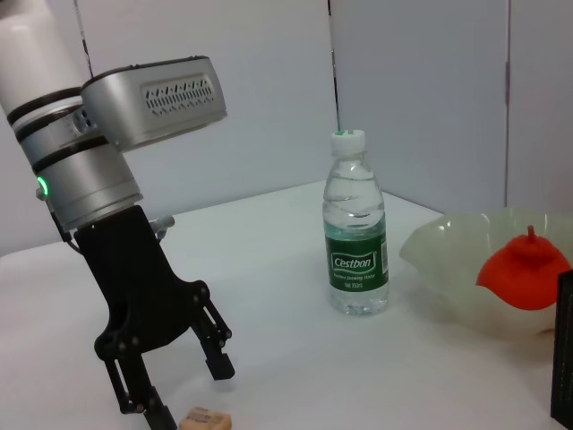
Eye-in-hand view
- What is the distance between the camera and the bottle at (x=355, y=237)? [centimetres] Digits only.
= 50.5
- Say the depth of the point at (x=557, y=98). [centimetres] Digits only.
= 56.5
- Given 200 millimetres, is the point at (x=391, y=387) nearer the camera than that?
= no
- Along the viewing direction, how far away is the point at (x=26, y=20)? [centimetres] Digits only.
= 34.5
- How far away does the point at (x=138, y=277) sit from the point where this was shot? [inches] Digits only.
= 14.1
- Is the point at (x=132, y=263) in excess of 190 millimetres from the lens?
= yes
